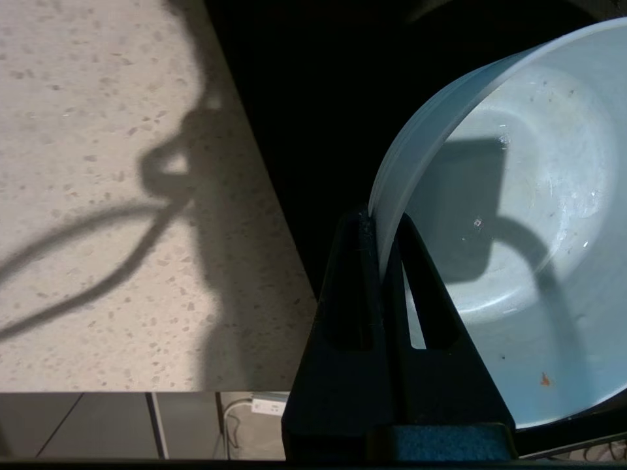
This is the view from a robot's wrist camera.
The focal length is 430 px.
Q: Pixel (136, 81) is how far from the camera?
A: 0.174 m
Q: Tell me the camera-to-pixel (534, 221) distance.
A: 0.172 m
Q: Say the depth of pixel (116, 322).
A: 0.217 m
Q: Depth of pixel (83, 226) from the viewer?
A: 0.198 m
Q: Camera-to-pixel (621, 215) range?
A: 0.158 m
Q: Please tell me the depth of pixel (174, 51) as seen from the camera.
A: 0.169 m
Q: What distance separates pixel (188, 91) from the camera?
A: 0.175 m
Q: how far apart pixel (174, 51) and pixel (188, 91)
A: 0.016 m
